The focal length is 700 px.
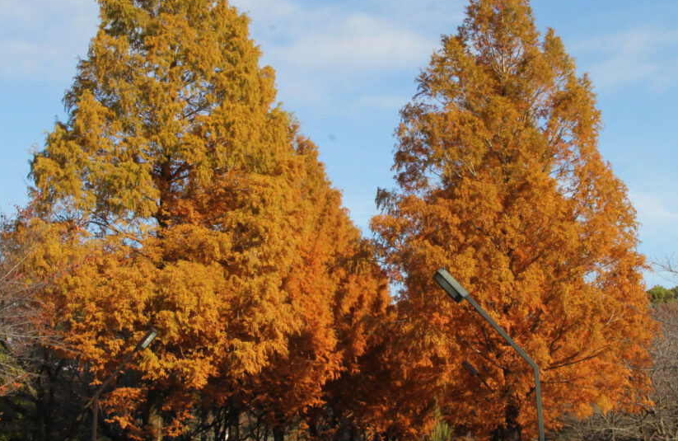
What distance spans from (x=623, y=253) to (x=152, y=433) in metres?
13.7

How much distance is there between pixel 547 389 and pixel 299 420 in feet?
74.3

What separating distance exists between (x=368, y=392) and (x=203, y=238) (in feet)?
61.2

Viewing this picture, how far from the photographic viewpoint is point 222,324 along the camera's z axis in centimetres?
1856

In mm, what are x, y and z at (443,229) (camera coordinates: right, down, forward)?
(2842, 243, 18933)

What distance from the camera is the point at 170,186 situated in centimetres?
2015

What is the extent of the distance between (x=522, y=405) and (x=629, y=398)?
344 inches

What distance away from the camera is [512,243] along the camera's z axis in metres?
18.6

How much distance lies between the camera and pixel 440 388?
19790 mm

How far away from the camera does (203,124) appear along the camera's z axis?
1917cm

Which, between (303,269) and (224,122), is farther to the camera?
(303,269)

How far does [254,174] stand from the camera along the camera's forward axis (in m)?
19.4

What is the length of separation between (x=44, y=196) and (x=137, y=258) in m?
2.81

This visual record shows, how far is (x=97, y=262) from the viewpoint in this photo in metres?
17.9

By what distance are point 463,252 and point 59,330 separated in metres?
11.1

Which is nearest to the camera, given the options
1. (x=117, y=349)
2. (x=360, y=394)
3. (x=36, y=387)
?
(x=117, y=349)

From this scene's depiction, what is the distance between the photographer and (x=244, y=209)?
61.8 ft

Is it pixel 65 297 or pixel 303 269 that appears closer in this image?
pixel 65 297

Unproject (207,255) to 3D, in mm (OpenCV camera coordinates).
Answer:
(-3440, 921, 18302)

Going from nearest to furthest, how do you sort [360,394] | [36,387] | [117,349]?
[117,349] < [36,387] < [360,394]

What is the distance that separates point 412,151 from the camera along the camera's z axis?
20870 mm

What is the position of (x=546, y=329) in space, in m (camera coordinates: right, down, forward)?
(5.45, 2.85, 18.34)
